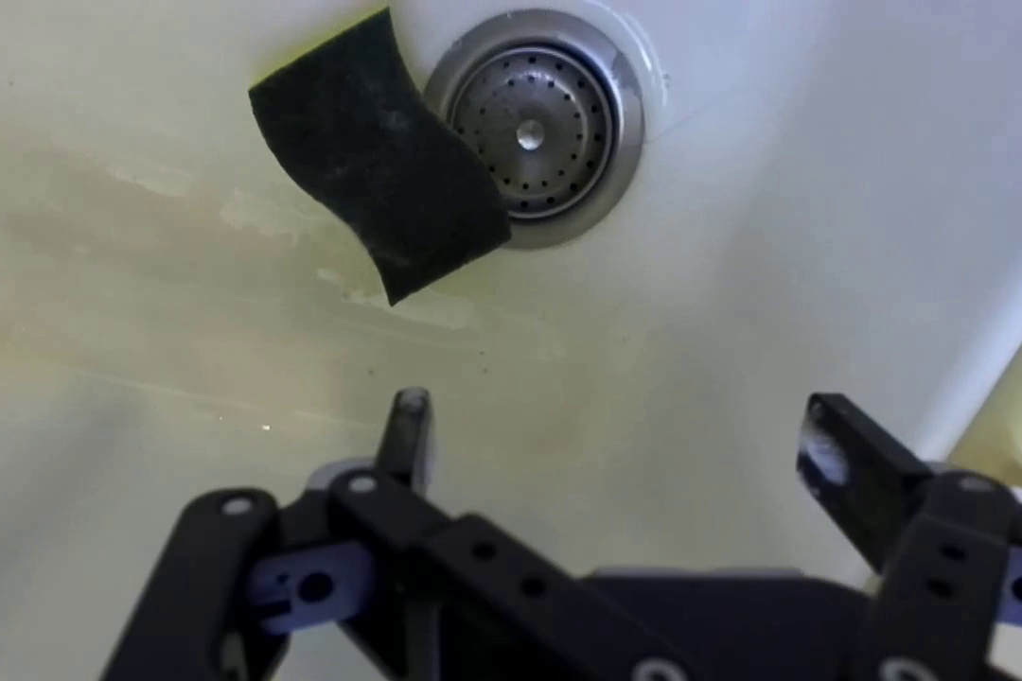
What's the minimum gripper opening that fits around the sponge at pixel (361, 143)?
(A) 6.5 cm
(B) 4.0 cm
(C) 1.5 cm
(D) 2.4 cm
A
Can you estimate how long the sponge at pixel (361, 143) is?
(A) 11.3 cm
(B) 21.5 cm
A
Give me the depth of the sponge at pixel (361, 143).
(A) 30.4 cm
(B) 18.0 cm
A
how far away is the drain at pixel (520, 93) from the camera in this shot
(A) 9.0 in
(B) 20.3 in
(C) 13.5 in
C
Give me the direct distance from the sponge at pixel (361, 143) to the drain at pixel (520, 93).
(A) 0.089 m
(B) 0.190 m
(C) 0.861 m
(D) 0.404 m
A
